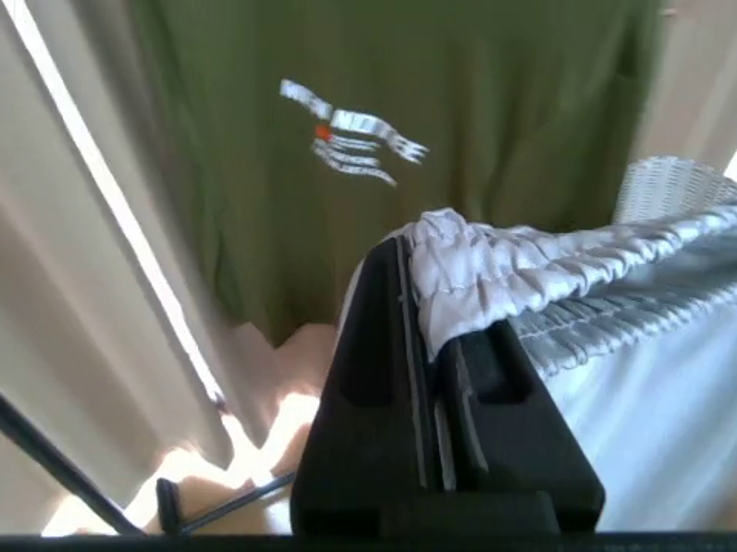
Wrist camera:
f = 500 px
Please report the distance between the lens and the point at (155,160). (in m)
0.533 metres
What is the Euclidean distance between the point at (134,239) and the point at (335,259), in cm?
23.9 centimetres
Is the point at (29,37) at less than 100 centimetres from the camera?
Yes
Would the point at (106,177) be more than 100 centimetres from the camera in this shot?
No
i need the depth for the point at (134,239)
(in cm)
58.4 centimetres
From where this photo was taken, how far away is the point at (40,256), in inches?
23.6 inches
